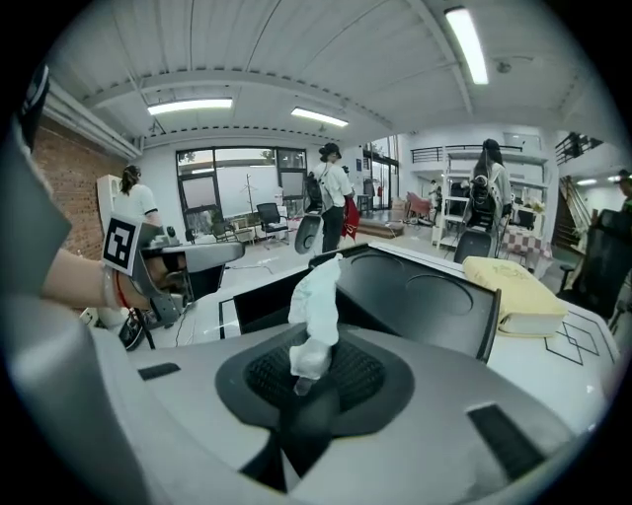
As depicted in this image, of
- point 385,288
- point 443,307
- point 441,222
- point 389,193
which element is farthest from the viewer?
point 389,193

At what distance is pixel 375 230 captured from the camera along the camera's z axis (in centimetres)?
378.5

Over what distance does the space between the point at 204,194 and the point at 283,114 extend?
8.903ft

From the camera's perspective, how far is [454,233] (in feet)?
9.391

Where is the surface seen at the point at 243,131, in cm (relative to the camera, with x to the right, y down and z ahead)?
(-180.7, -291.5, 290.8)

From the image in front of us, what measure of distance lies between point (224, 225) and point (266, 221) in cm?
108.2

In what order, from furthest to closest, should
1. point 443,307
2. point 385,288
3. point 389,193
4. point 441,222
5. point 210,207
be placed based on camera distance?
point 389,193 → point 210,207 → point 441,222 → point 385,288 → point 443,307

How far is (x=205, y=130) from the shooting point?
241.8cm

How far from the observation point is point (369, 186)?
5.346 m

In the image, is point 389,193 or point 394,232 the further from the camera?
point 389,193

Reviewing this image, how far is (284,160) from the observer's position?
12.944 ft

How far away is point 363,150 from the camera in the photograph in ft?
16.213

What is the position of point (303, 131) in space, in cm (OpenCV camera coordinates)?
(-35.0, -325.8, 349.6)

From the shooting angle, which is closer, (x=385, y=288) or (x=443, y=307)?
(x=443, y=307)

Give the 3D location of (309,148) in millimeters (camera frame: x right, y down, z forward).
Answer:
(-205, -3083, 4053)

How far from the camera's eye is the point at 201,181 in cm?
305.0

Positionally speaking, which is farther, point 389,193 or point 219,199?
point 389,193

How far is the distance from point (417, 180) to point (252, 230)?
6495 millimetres

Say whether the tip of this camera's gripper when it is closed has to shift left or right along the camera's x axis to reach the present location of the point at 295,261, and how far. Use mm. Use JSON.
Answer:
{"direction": "left", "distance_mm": 359}

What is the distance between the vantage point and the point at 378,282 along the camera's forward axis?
18.3 cm

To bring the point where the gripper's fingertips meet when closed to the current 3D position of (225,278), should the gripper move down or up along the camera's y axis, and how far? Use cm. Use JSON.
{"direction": "down", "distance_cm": 42.6}

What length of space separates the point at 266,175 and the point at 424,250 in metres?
4.299

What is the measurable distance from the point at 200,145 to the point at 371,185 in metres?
5.648

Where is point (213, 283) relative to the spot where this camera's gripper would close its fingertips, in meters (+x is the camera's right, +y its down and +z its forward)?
(-0.146, -0.001, 0.088)

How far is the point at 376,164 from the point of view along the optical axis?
204.81 inches

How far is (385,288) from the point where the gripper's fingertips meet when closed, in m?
0.111

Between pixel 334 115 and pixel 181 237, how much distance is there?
15.080ft
